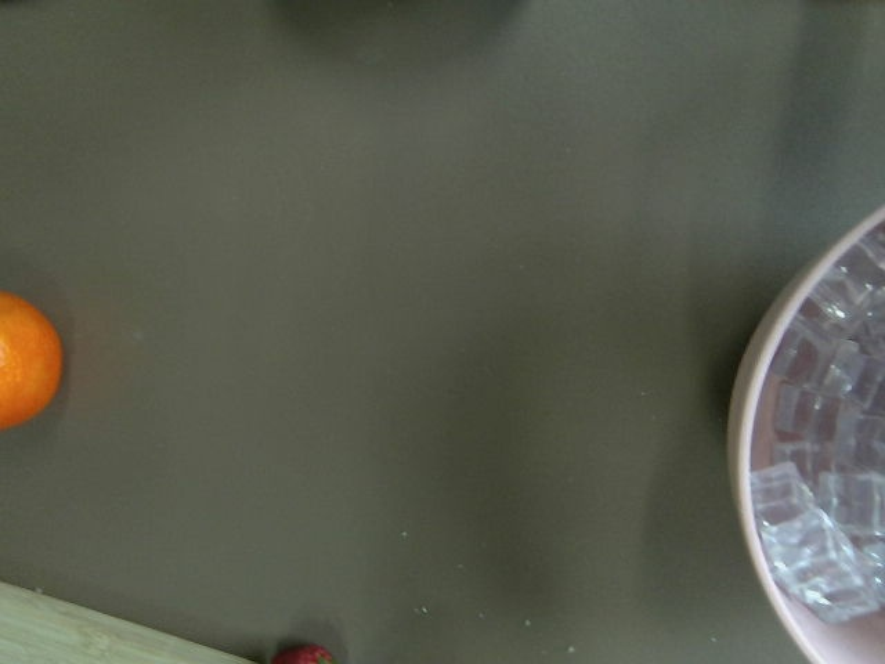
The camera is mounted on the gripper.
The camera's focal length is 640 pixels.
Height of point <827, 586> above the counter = 6.5 cm
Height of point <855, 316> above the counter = 5.2 cm
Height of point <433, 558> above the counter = 0.0 cm
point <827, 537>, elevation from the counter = 6.8 cm
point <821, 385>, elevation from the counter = 2.8 cm
